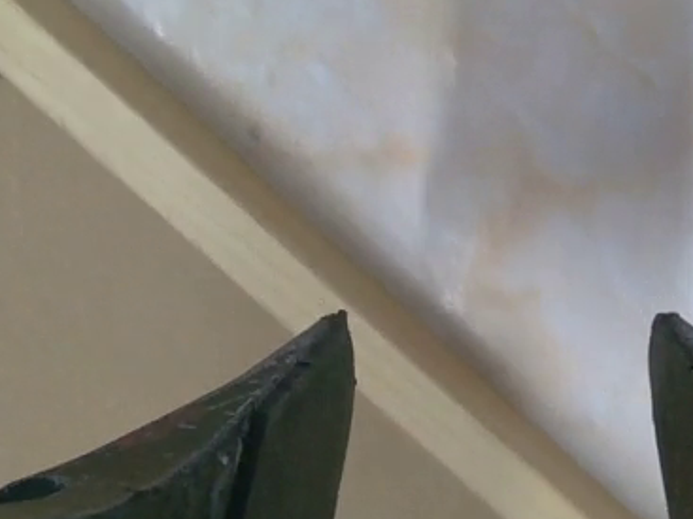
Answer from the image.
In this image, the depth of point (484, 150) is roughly 17.6 centimetres.
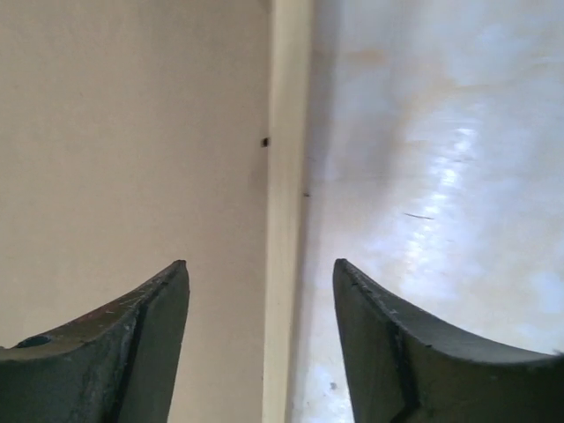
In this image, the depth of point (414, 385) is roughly 6.7 centimetres.
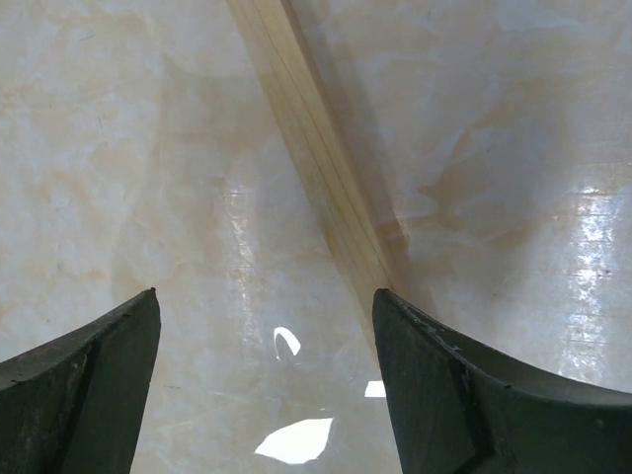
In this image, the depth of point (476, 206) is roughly 15.1 centimetres.
